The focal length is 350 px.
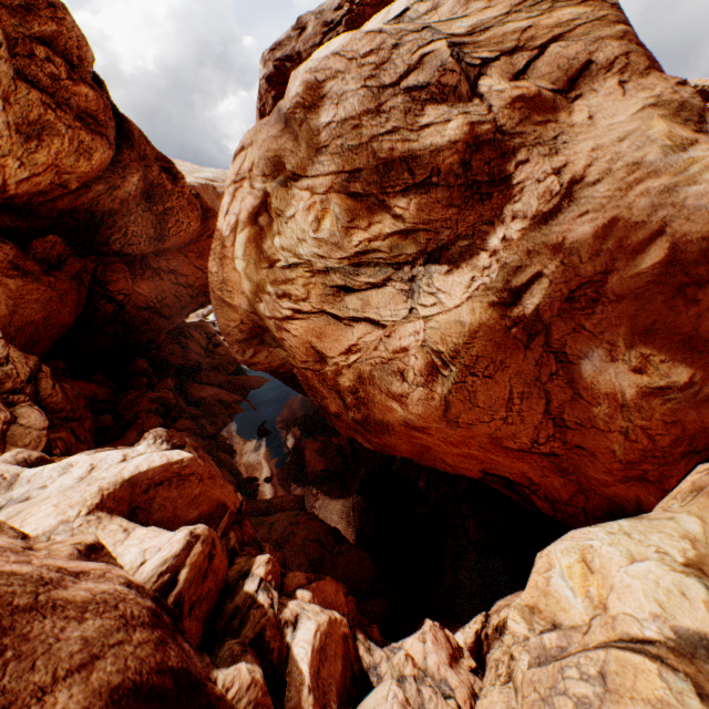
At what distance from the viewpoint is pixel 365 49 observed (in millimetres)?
15586

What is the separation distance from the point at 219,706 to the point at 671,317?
1509 centimetres

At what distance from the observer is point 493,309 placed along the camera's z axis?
13039 millimetres

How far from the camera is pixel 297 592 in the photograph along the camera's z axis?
1141 cm

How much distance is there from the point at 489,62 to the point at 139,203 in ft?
85.1

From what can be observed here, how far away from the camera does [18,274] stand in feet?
81.1

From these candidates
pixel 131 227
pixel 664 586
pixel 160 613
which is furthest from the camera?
pixel 131 227

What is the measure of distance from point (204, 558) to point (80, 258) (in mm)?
30855

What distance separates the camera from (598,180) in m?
12.1

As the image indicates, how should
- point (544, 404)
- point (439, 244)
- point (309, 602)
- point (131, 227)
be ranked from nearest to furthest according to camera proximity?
point (309, 602)
point (544, 404)
point (439, 244)
point (131, 227)

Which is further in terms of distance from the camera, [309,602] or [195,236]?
[195,236]

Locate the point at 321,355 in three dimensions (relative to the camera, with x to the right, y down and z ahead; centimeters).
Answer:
(-150, 3, 1628)

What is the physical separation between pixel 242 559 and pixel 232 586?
33.9 inches

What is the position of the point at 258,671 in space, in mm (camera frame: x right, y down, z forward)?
(-2066, 6844, 7645)

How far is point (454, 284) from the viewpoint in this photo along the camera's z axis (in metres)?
13.8

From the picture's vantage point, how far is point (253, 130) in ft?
61.8

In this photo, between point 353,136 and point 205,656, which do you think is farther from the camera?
point 353,136

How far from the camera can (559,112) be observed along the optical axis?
14.2m

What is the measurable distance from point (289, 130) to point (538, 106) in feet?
36.4

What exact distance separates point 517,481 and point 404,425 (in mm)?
5277

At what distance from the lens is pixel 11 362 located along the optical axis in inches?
739

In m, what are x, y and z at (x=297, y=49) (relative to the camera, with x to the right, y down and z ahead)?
(-5.55, -29.68, 34.47)

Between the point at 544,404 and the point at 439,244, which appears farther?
the point at 439,244
